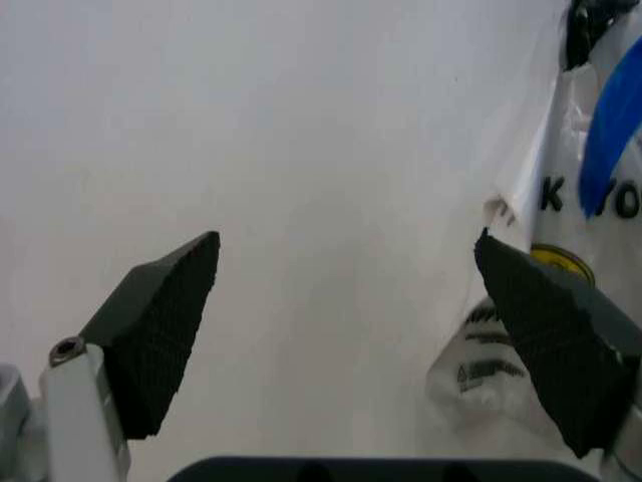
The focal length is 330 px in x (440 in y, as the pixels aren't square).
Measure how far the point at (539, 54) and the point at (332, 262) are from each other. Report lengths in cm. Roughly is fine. It's about 33 cm.
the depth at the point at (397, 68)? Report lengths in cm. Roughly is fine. That's 42 cm.
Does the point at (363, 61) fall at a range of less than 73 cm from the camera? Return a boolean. true
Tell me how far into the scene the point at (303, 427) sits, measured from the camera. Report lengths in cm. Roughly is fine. Approximately 50 cm.
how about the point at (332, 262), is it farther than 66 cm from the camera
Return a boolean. false
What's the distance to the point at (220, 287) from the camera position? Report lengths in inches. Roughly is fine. Depth: 18 in.
